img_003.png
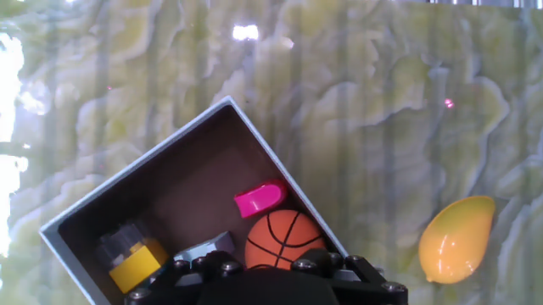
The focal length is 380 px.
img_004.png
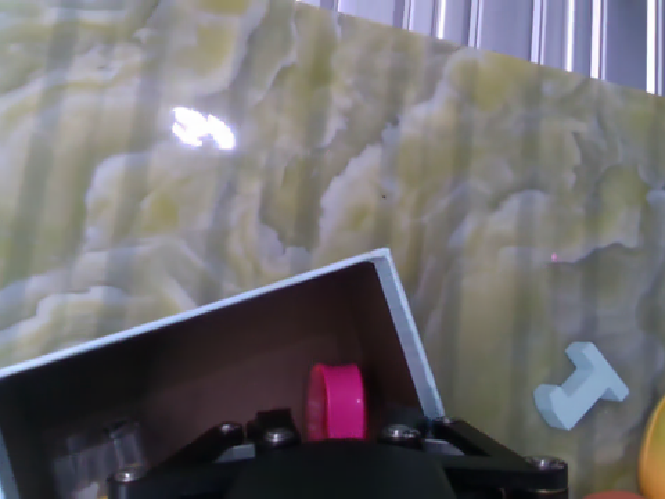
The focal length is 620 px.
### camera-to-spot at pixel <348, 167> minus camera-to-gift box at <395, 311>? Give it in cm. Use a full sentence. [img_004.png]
The camera's distance to the spot at pixel <348, 167> is greater than its distance to the gift box at <395, 311> by 6.8 cm.

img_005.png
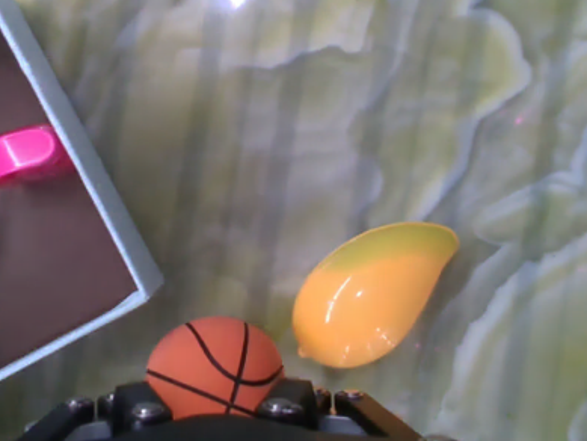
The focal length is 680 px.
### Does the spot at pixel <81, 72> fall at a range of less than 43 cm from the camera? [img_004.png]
yes

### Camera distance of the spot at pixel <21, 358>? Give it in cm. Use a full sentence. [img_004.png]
From where the picture was taken, the spot at pixel <21, 358> is about 26.2 cm away.

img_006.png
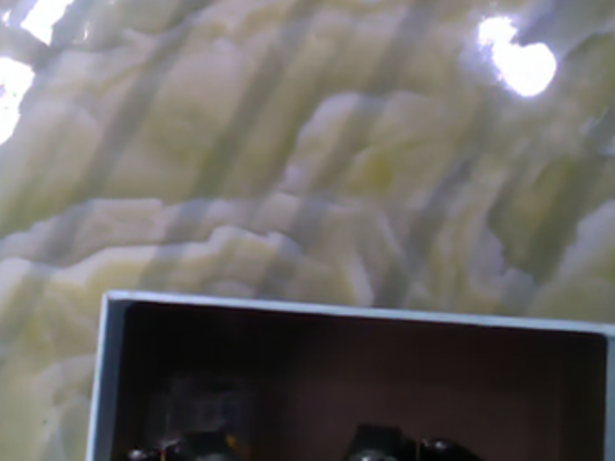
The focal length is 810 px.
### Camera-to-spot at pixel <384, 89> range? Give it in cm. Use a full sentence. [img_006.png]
The spot at pixel <384, 89> is at a depth of 30.2 cm.

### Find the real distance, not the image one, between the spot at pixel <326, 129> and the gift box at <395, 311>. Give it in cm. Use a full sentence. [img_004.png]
The actual distance between the spot at pixel <326, 129> and the gift box at <395, 311> is close to 11.1 cm.

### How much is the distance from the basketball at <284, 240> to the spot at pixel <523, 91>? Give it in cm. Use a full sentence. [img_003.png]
A straight line from the basketball at <284, 240> to the spot at pixel <523, 91> would be 24.9 cm long.

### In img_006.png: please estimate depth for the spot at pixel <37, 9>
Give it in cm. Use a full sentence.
The z-distance from the camera to the spot at pixel <37, 9> is 31.7 cm.

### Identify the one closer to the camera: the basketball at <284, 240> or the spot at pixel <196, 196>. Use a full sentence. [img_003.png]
Of the spot at pixel <196, 196> and the basketball at <284, 240>, the one nearer the lens is the basketball at <284, 240>.

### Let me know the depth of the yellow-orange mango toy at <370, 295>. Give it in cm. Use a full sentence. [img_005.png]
The distance between the lens and the yellow-orange mango toy at <370, 295> is 28.7 cm.

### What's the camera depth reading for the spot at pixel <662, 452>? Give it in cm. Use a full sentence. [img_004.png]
Measured from the camera, the spot at pixel <662, 452> is 30.4 cm away.

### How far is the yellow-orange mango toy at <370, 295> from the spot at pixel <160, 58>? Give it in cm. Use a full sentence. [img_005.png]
Between the yellow-orange mango toy at <370, 295> and the spot at pixel <160, 58>, the distance is 14.3 cm.

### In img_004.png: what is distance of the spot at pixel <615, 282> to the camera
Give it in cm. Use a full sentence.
The spot at pixel <615, 282> is at a depth of 33.9 cm.

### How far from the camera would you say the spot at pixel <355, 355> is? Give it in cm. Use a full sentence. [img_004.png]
The spot at pixel <355, 355> is at a depth of 29.5 cm.

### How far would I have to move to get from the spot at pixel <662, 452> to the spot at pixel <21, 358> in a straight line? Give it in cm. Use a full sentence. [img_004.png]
The direct distance between the spot at pixel <662, 452> and the spot at pixel <21, 358> works out to 29.7 cm.

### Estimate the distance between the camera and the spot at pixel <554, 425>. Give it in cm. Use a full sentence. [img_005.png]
The camera is separated from the spot at pixel <554, 425> by 33.0 cm.

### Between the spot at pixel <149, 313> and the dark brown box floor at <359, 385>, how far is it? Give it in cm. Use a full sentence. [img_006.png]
Going straight from the dark brown box floor at <359, 385> to the spot at pixel <149, 313> covers 8.0 cm.

